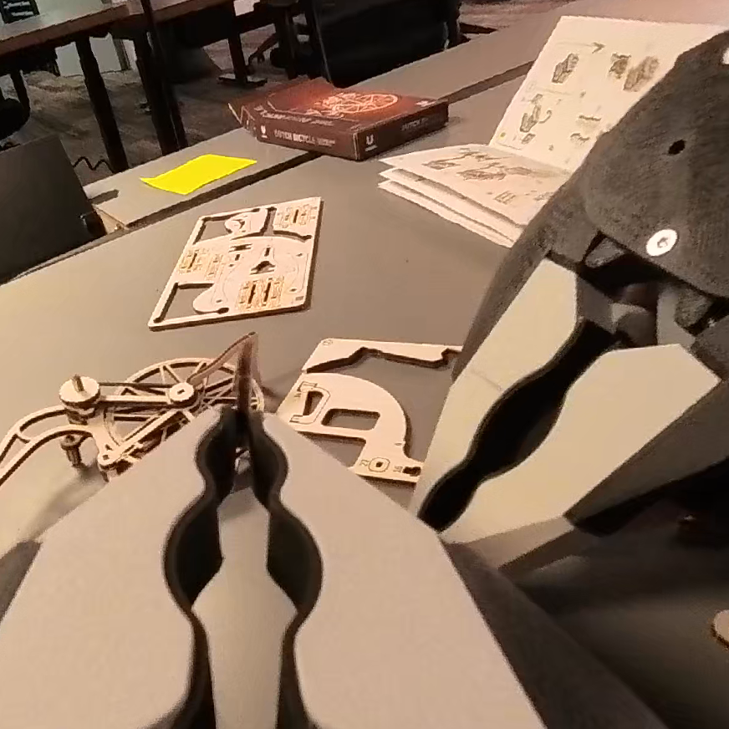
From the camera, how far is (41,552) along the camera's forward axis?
0.084 meters

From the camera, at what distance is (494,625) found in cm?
8.2

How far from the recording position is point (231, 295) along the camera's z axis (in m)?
0.393

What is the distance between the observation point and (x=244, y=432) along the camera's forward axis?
14.5cm

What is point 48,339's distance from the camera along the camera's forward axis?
385mm

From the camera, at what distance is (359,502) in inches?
4.07

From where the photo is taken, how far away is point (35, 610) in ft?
0.243

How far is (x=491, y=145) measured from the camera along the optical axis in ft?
1.746

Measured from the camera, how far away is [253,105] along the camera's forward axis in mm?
690
